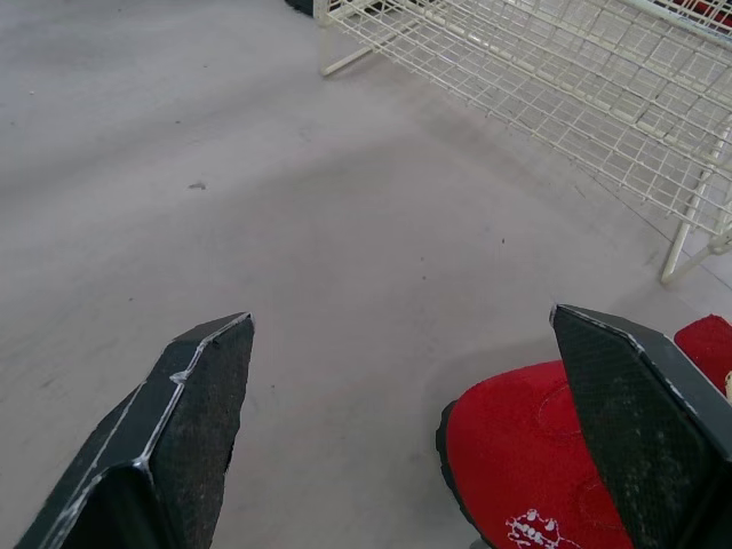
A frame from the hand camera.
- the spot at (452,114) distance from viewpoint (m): 0.283
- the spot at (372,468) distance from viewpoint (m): 0.165
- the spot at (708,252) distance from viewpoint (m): 0.225
